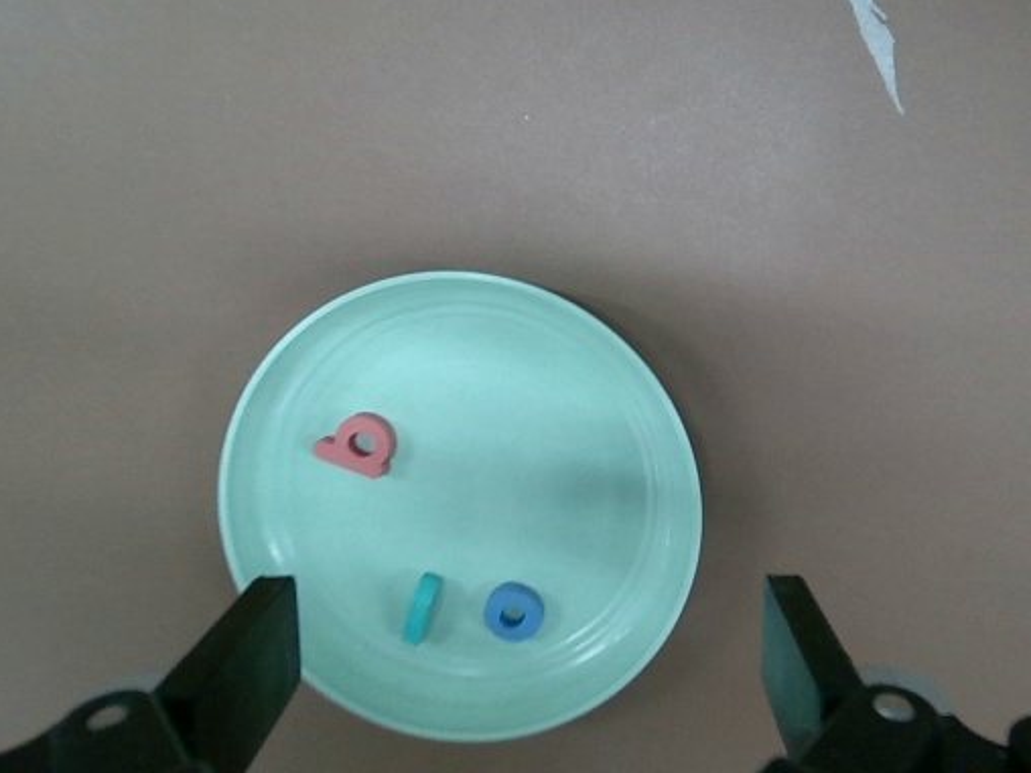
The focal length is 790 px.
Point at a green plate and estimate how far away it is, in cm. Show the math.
Location: (542, 473)
Endpoints: (323, 309), (604, 699)
Apparent size = sqrt((604 - 323)^2 + (699 - 309)^2) = 481 px
Actual size: about 19.9 cm
Distance from the camera = focal length * actual size / apparent size = 790 * 19.9 / 481 = 32.7 cm
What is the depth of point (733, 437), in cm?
33.4
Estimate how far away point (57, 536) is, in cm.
36.2
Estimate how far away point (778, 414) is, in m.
0.331
